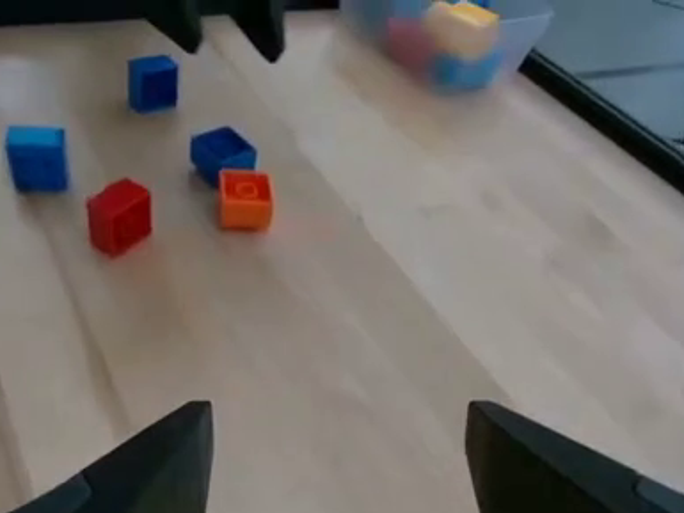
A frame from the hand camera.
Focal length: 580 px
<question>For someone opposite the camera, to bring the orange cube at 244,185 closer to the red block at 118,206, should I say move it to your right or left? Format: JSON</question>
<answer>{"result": "right"}</answer>
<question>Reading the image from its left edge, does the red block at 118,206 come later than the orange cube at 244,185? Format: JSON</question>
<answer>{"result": "no"}</answer>
